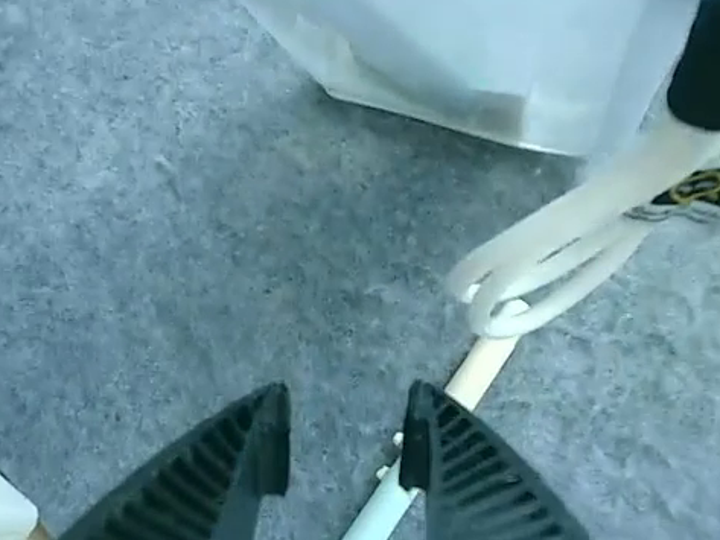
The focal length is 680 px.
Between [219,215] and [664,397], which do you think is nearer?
[664,397]

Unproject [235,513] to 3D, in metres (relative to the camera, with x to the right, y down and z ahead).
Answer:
(-0.018, 0.036, 0.100)

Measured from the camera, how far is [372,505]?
0.758 ft

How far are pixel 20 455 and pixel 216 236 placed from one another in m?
0.11

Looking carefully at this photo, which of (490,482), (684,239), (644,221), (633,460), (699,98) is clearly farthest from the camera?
(684,239)

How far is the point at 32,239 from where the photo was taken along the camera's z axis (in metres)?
0.28

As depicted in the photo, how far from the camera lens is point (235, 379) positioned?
252mm

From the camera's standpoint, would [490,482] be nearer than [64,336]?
Yes

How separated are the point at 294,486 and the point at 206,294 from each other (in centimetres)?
8.0

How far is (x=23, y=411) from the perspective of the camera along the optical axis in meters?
0.25

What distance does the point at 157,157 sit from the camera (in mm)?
290

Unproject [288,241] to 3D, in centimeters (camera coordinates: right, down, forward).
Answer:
(-2.9, -1.2, 27.2)

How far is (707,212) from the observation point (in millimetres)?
160

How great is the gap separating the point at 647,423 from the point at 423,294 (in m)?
0.09

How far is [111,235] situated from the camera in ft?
0.91

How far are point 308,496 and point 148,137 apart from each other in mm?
166

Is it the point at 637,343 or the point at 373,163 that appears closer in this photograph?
the point at 637,343

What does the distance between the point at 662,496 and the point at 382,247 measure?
13.0cm

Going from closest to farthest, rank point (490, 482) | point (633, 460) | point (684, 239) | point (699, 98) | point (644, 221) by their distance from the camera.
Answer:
point (490, 482) → point (699, 98) → point (644, 221) → point (633, 460) → point (684, 239)

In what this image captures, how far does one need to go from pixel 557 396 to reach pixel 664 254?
7.0cm

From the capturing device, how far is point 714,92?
0.12m

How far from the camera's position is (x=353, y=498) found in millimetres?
236

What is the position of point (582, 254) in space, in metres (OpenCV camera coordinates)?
(0.056, -0.004, 0.175)
